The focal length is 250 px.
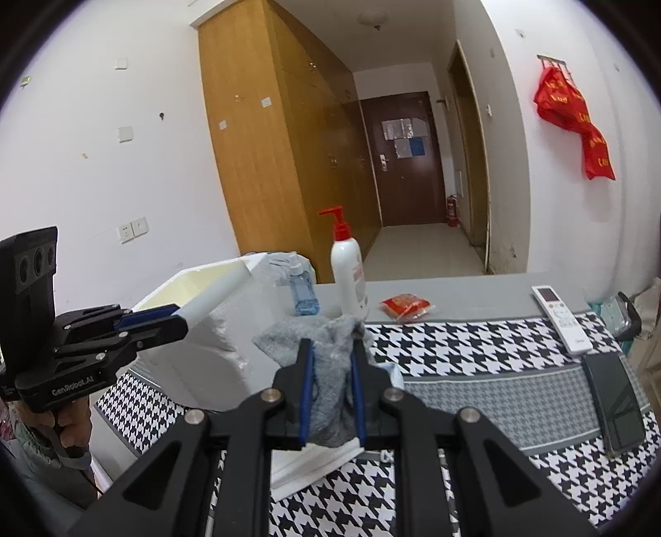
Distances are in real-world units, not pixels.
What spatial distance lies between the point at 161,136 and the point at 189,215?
1.771 ft

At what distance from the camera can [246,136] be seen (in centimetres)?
134.3

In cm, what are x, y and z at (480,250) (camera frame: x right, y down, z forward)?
(159.1, -33.0, 235.1)

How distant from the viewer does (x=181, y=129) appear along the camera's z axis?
1158mm

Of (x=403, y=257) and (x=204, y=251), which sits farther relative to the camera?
(x=403, y=257)

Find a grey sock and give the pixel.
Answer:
[326,359]

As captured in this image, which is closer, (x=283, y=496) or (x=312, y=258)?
(x=283, y=496)

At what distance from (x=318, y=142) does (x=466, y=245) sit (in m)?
1.99

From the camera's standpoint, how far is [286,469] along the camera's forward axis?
0.21 metres

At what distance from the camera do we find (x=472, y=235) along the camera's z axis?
248.3cm

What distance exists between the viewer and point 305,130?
1.47m

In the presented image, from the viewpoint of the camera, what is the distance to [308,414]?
3.09 inches

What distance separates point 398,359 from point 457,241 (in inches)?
113.08

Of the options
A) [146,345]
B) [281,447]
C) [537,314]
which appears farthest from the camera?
[537,314]

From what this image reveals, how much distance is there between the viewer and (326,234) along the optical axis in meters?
1.77

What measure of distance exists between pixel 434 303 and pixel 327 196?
1.54 metres

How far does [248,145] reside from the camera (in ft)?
4.49

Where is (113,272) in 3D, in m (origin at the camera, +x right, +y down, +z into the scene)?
(-1.025, -0.039, 0.867)
